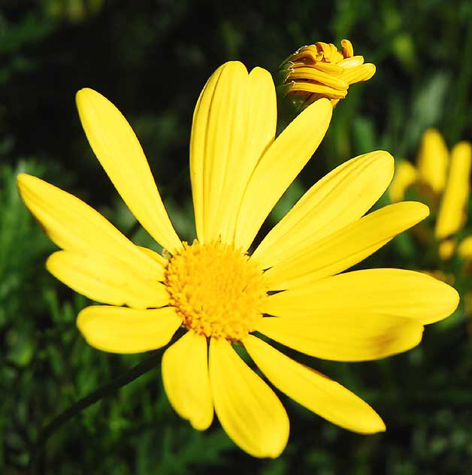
Question: Straight-line distance, the flower center disc at pixel x=216, y=290 to the yellow petal at pixel x=369, y=296 in cm?
Answer: 2.1 cm

Question: Check whether the flower center disc measures more than 2.7 cm from side to side.
Answer: nope

Question: Can you tell how far the flower center disc is from the camera in cm?
Answer: 17.5 cm

